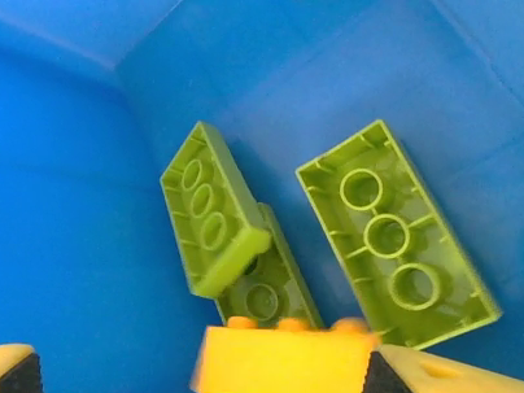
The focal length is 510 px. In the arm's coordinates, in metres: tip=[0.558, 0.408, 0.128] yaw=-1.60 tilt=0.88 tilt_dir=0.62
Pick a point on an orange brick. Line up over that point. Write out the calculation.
Orange brick: at (280, 374)
Where the gripper would land: (318, 341)
Gap right in the image ≈ -0.010 m
Gap up in the image ≈ -0.009 m
Image right, in the arm's axes = (cos(yaw), sin(yaw)) = (cos(-1.60), sin(-1.60)) = (-0.029, -1.000)
Image up, in the arm's axes = (-sin(yaw), cos(yaw)) = (1.000, -0.029)
Move = gap right × image right + gap up × image up = -0.010 × (-0.029, -1.000) + (-0.009) × (1.000, -0.029) = (-0.009, 0.010) m
Goal = tip + move = (0.558, 0.408) + (-0.009, 0.010) = (0.549, 0.418) m
Distance to move = √((-0.009)² + 0.010²) = 0.013 m
Already lined up (within 0.02 m)? 0.013 < 0.02, so yes
